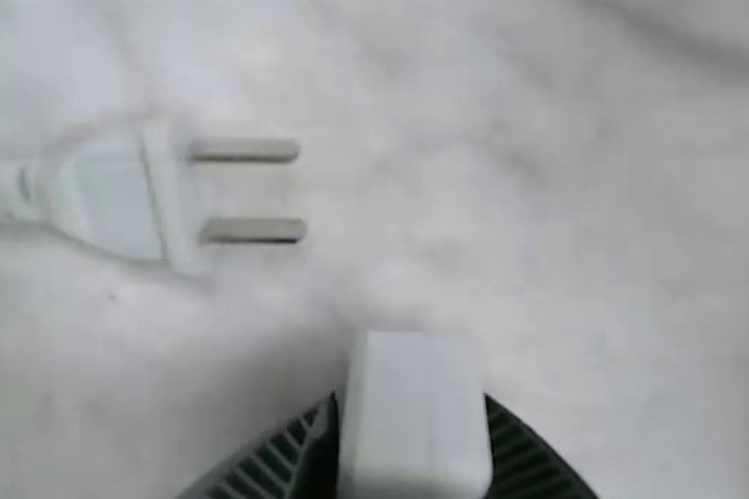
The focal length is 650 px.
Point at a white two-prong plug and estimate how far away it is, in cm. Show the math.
Position in the image: (116, 192)
Edges: (110, 253), (129, 124)
Size in the image = √((129 − 110)² + (253 − 124)²) = 130 px
Physical size ≈ 1.9 cm
Distance = focal length × physical size ÷ size in the image = 650 × 1.9 ÷ 130 = 9.5 cm
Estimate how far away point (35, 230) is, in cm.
10.7
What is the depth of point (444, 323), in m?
0.12
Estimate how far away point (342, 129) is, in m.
0.10
